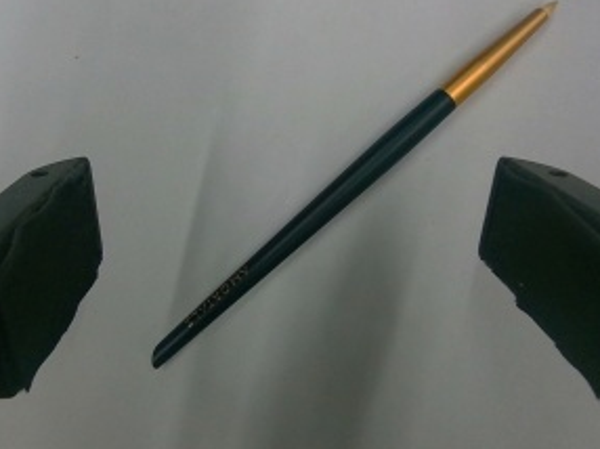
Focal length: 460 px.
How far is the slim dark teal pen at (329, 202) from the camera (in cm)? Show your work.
Physical size ≈ 15.3 cm
Endpoints: (151, 363), (550, 4)
Apparent size = sqrt((550 - 151)^2 + (363 - 4)^2) = 537 px
Depth = focal length * physical size / apparent size = 460 * 15.3 / 537 = 13.1 cm
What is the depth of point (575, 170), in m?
0.128
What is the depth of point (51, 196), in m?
0.080
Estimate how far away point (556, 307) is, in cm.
7.9
